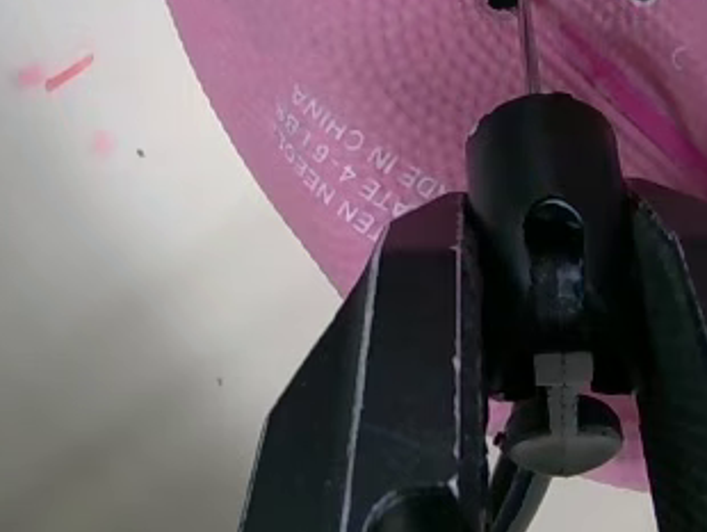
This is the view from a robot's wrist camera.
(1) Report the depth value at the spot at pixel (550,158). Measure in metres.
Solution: 0.09 metres
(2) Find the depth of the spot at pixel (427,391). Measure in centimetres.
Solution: 7 centimetres
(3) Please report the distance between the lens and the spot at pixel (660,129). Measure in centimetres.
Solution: 11 centimetres
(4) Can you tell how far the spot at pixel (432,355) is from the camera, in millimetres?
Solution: 69 millimetres
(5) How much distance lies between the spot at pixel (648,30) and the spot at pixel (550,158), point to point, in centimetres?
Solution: 4 centimetres
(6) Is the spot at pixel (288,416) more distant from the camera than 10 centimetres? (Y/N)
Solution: N
